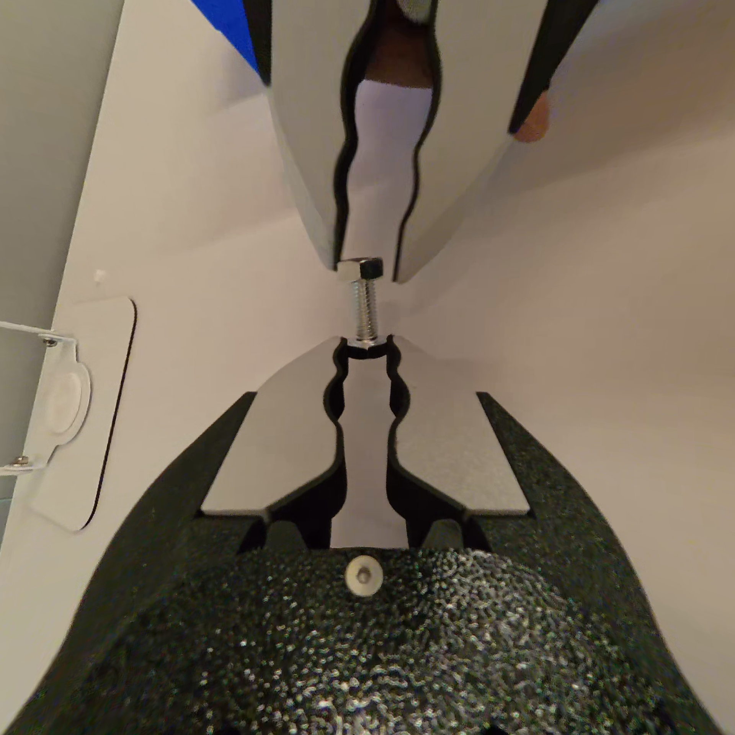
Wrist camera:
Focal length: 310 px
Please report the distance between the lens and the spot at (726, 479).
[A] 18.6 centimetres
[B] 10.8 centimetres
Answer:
B
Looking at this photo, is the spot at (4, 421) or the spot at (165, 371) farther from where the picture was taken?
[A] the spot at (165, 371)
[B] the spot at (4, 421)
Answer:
B
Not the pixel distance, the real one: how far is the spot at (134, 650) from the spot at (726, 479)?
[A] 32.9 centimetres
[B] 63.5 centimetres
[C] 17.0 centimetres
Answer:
C
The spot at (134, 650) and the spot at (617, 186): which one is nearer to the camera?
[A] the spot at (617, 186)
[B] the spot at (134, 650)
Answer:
B
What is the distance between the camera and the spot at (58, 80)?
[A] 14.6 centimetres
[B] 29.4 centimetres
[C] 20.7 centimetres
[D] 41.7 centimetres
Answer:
D
